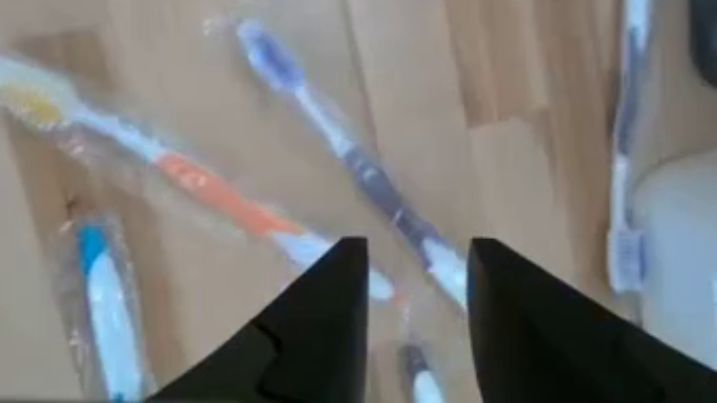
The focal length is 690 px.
Is the surface at [66, 188] farther from the camera than the surface at [545, 338], or is it the other way around?
(A) the surface at [66, 188] (B) the surface at [545, 338]

A

For this image, determine the depth of the surface at [370, 70].
(A) 60.3 cm (B) 27.7 cm

B

Guess how far the surface at [420, 34] is from the lens.
(A) 28.3 cm (B) 17.8 cm (C) 45.1 cm (D) 11.2 cm

A

